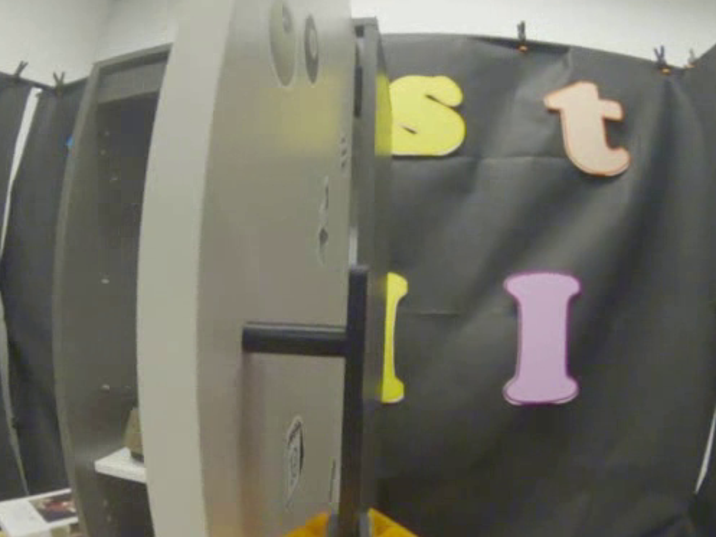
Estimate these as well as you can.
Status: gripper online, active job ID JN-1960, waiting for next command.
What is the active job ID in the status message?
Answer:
The active job ID is JN-1960.
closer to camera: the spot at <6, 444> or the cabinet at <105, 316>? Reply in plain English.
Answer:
The cabinet at <105, 316> is nearer.
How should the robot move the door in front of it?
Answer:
Grip the dark handle firmly and swing the door slowly on its hinges.
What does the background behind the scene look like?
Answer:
Black sheeting hangs in front of a white wall, held up with clips and decorated with colourful letters.
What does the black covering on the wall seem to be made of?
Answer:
Paper or fabric
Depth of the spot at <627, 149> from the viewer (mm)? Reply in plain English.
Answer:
It's roughly 894 millimetres from the lens.
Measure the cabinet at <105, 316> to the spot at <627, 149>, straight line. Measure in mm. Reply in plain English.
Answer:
Roughly 1049 millimetres.
